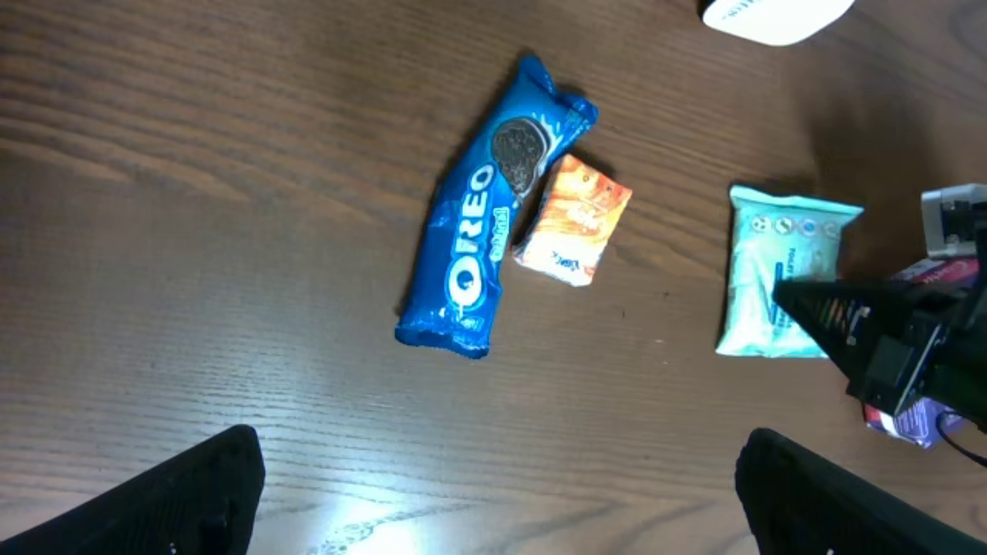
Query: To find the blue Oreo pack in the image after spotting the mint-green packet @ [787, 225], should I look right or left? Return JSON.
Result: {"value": "left"}
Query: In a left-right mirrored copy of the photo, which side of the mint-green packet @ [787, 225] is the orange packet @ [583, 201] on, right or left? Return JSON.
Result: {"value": "right"}
